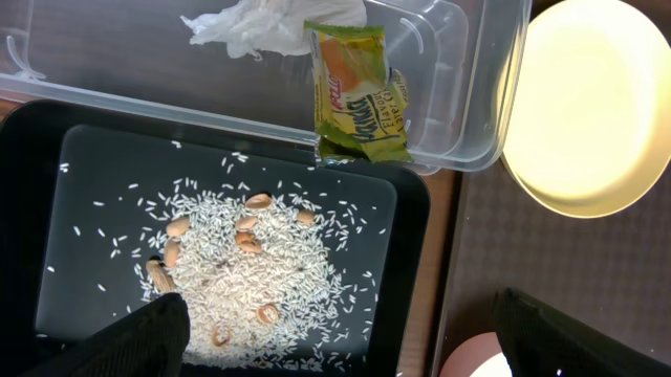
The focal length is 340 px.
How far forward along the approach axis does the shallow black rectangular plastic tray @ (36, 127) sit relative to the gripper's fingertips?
about 134 millimeters
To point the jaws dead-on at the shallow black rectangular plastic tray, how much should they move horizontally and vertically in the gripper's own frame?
187 millimeters to the left / 15 millimeters up
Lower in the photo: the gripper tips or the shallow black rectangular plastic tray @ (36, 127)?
the gripper tips
